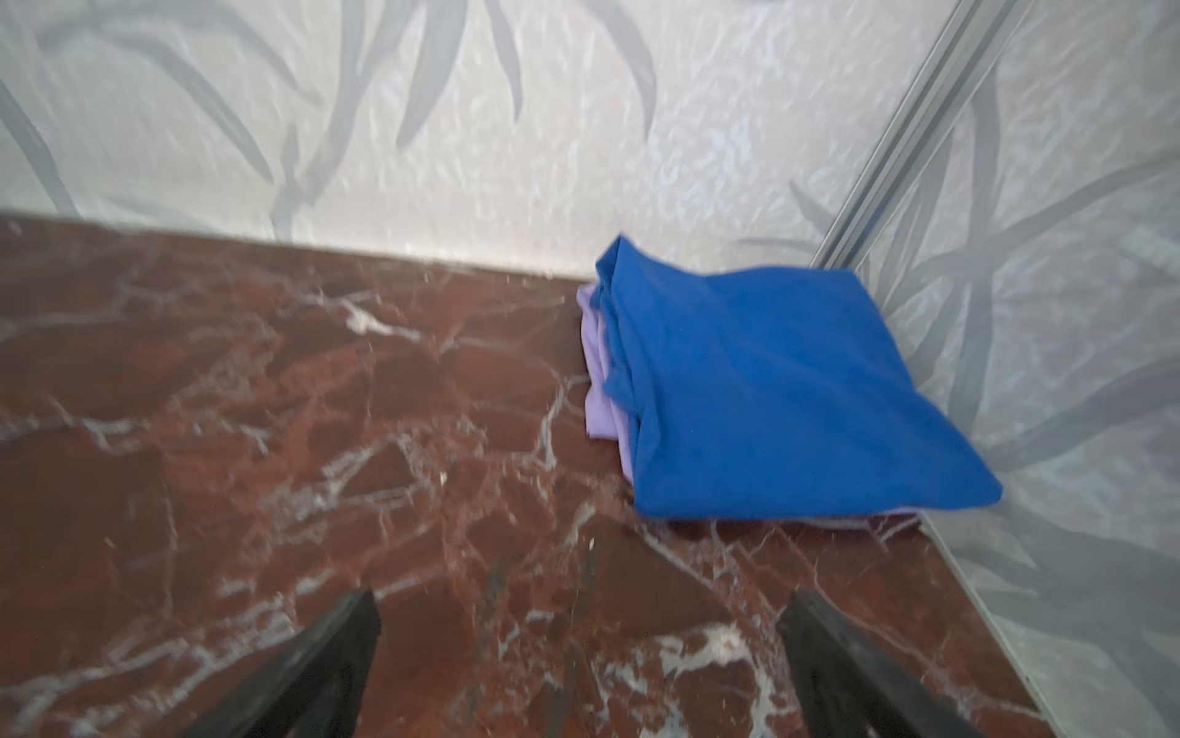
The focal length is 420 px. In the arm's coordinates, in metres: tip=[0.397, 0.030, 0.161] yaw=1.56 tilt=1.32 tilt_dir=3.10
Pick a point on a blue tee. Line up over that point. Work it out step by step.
Blue tee: at (766, 383)
Going straight down, the gripper lands: below the image
Gap right in the image ≈ 0.167 m
Gap up in the image ≈ 0.202 m
Image right, in the arm's axes = (cos(yaw), sin(yaw)) = (cos(1.56), sin(1.56)) = (0.011, 1.000)
Image up, in the arm's axes = (-sin(yaw), cos(yaw)) = (-1.000, 0.011)
Move = gap right × image right + gap up × image up = 0.167 × (0.011, 1.000) + 0.202 × (-1.000, 0.011) = (-0.200, 0.169) m
Target = tip + move = (0.397, 0.030) + (-0.200, 0.169) = (0.197, 0.199) m
Distance to move = √((-0.200)² + 0.169²) = 0.262 m
Lined up to begin with (within 0.02 m)? 0.262 ≥ 0.02, so no
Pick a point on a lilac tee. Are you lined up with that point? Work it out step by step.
Lilac tee: at (597, 383)
Going straight down, the gripper lands: below the image
Gap right in the image ≈ 0.034 m
Gap up in the image ≈ 0.203 m
Image right, in the arm's axes = (cos(yaw), sin(yaw)) = (cos(1.56), sin(1.56)) = (0.011, 1.000)
Image up, in the arm's axes = (-sin(yaw), cos(yaw)) = (-1.000, 0.011)
Move = gap right × image right + gap up × image up = 0.034 × (0.011, 1.000) + 0.203 × (-1.000, 0.011) = (-0.203, 0.036) m
Target = tip + move = (0.397, 0.030) + (-0.203, 0.036) = (0.194, 0.066) m
Distance to move = √((-0.203)² + 0.036²) = 0.206 m
Lined up (within 0.02 m)? 0.206 ≥ 0.02, so no
